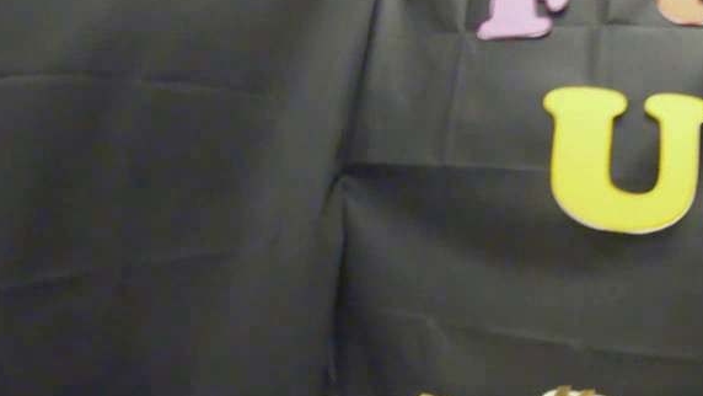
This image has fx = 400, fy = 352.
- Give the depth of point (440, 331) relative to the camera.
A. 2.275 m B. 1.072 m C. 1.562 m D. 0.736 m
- D
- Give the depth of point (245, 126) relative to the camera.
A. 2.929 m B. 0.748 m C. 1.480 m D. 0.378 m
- B
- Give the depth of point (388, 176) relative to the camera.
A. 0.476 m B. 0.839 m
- B
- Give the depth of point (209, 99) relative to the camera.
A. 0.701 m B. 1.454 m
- A
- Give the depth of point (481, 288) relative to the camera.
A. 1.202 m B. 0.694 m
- B
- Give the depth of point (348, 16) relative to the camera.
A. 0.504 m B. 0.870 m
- B
